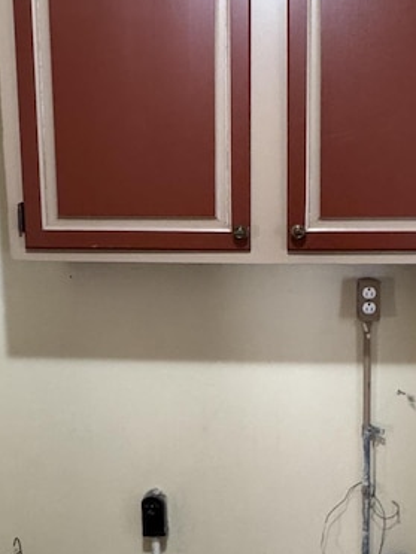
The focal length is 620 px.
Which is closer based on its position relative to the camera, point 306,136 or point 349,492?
point 306,136

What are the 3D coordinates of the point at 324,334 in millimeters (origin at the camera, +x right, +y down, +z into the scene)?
(303, 151, 1563)

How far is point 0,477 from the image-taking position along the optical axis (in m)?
1.72

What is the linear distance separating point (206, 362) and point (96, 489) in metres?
0.47

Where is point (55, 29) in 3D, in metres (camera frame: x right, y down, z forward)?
(-0.30, -0.49, 1.34)

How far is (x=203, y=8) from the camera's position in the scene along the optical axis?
1291 millimetres

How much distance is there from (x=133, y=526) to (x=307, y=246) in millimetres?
937

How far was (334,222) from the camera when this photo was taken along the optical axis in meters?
1.28

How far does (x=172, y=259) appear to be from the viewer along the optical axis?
53.5 inches

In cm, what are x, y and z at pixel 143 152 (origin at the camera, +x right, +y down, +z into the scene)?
(-13, -25, 133)

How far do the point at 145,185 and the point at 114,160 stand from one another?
3.3 inches

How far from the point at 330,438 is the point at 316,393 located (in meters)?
0.13

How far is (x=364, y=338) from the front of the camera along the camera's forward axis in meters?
1.54

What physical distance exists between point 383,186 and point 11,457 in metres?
1.21

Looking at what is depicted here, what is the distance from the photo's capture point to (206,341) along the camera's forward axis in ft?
5.29

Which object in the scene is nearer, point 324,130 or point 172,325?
point 324,130

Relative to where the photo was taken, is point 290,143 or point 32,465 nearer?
point 290,143

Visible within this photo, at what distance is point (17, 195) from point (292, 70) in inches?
25.0

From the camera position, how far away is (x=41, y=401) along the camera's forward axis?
169 centimetres

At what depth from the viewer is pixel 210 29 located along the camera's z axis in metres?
1.29

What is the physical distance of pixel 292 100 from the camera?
1270 millimetres
